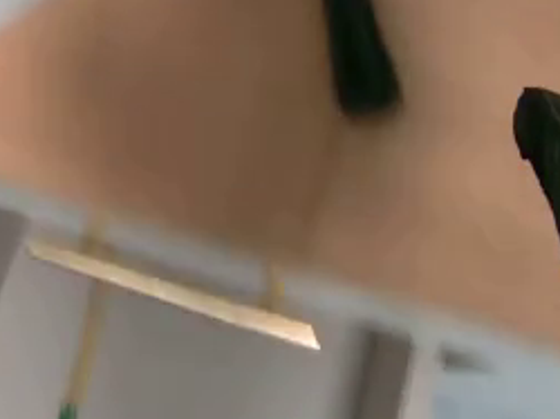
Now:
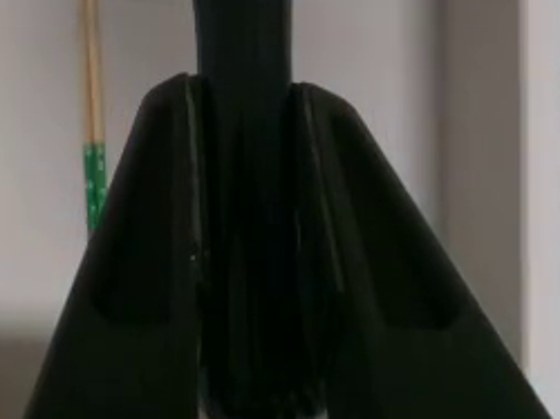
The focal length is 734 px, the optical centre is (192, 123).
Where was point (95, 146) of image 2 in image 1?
[70, 406]
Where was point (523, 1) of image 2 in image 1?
out of view
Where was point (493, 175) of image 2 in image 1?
out of view
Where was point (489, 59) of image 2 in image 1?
out of view
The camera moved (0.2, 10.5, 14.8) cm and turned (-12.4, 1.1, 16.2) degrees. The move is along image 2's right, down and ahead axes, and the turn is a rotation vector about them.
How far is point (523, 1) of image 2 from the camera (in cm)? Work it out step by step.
Match in image 1: out of view, so can't triangulate
Depth by eye: about 32.0 cm
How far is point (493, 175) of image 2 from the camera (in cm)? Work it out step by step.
Match in image 1: out of view, so can't triangulate
Depth by eye: about 35.6 cm
